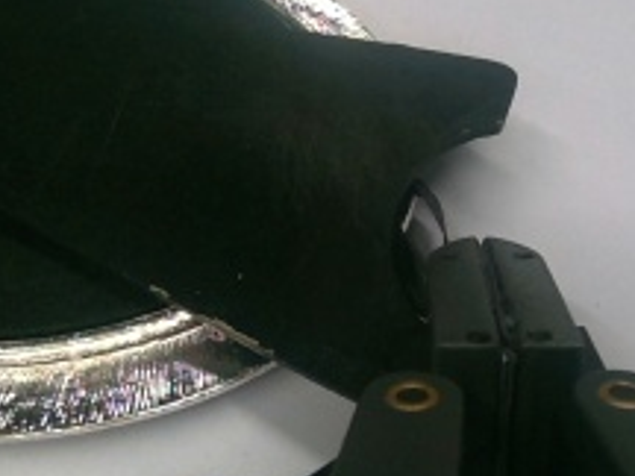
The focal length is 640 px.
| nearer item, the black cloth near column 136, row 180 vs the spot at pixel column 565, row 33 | black cloth near column 136, row 180 |
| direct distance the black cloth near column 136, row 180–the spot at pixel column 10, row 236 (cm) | 2.0 |
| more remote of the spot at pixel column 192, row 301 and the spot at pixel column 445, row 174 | spot at pixel column 445, row 174 |
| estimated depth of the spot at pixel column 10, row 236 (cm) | 10.7 |
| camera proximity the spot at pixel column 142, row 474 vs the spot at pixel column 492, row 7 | spot at pixel column 142, row 474 |
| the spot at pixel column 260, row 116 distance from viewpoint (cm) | 11.4 |
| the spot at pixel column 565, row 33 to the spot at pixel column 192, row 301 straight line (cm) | 10.9 |
